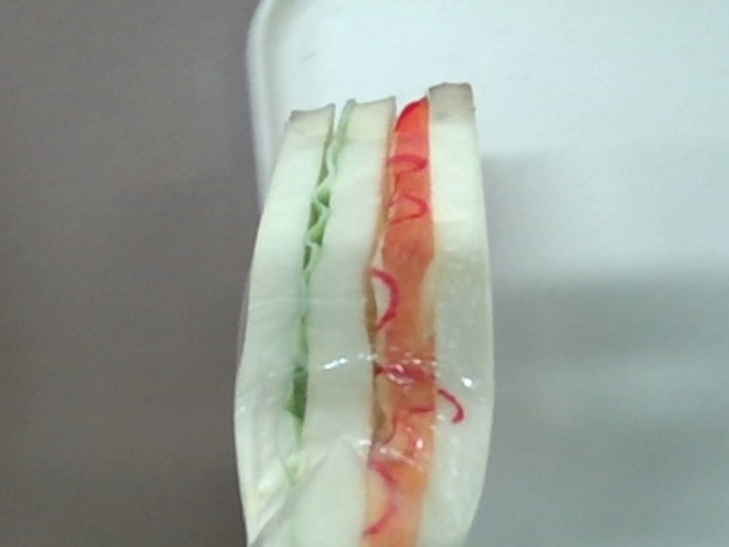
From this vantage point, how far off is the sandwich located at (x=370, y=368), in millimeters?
about 123 millimeters

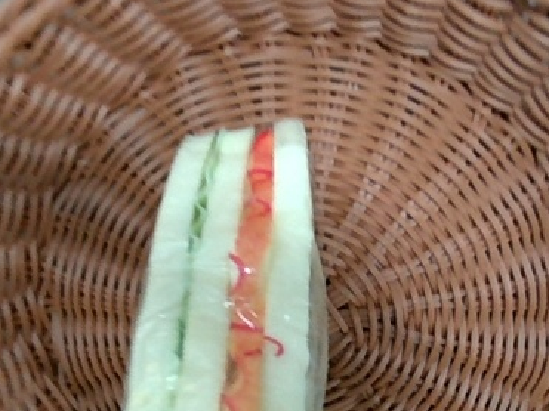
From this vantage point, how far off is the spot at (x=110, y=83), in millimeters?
about 222 millimeters

